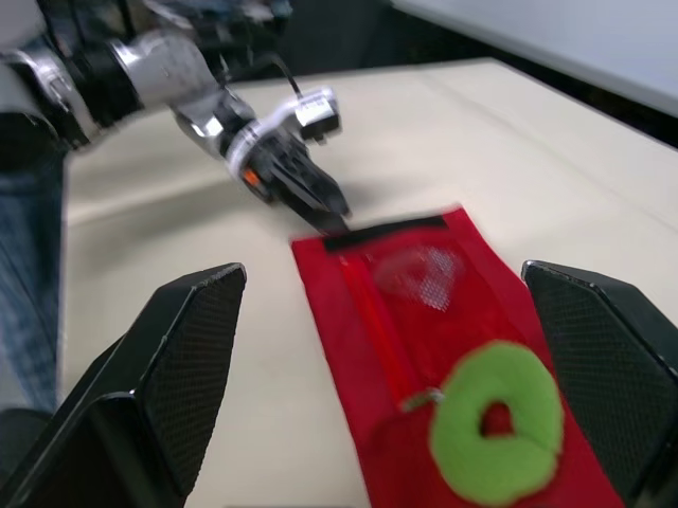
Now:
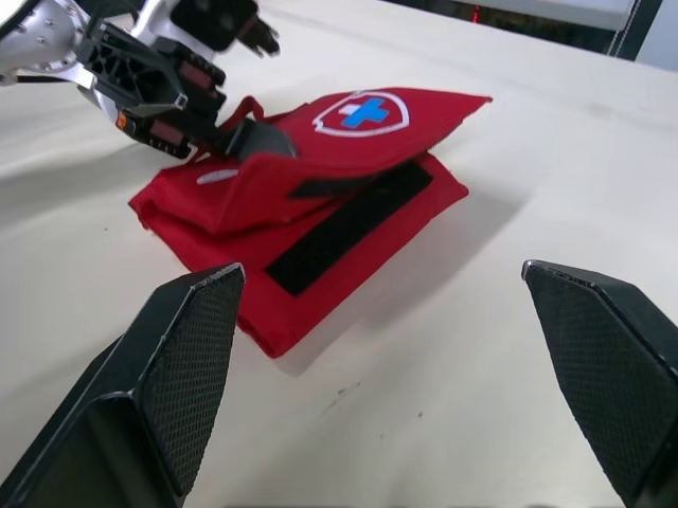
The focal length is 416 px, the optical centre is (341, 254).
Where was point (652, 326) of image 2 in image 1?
on the gripper
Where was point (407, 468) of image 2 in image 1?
out of view
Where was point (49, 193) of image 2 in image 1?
hidden
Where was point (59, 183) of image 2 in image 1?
[242, 296]
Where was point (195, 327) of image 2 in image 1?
on the gripper
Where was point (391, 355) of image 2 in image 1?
out of view
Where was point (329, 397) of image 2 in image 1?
out of view
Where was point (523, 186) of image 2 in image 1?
out of view
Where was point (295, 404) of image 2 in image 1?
out of view
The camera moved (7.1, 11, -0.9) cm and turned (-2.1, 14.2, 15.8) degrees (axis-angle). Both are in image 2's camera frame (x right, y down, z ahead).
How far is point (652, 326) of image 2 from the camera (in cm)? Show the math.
In image 1: it moves with the camera, so can't triangulate
Depth by eye ≈ 6.5 cm
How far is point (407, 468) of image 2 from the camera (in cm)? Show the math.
In image 1: out of view, so can't triangulate
Depth by eye ≈ 16.8 cm
